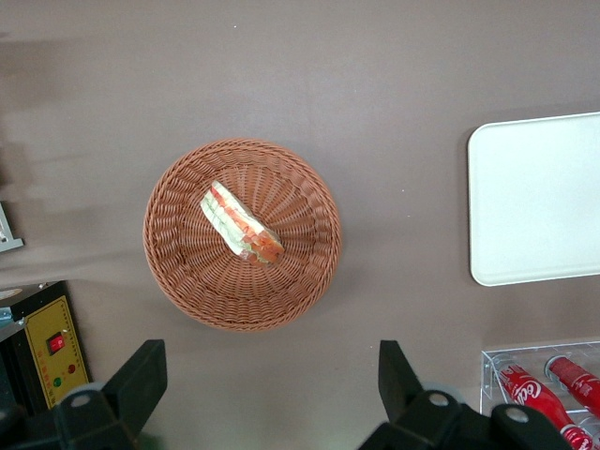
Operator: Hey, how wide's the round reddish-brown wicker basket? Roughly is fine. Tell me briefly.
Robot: 11 inches wide.
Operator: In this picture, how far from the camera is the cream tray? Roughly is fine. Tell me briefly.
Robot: Maybe 23 inches.
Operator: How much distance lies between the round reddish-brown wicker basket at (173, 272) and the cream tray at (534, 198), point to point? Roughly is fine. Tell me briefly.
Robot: Just about 23 inches.
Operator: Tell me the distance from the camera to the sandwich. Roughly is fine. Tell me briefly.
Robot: About 19 inches from the camera.
